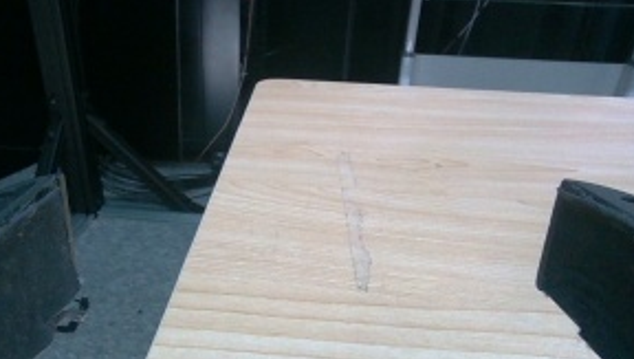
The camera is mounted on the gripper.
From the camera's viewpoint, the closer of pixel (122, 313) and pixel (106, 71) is pixel (122, 313).
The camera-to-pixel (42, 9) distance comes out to 904 millimeters.
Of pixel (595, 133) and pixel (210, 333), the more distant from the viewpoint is pixel (595, 133).
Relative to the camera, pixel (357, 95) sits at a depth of 458 millimeters.
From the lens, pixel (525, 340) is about 205 millimeters away.
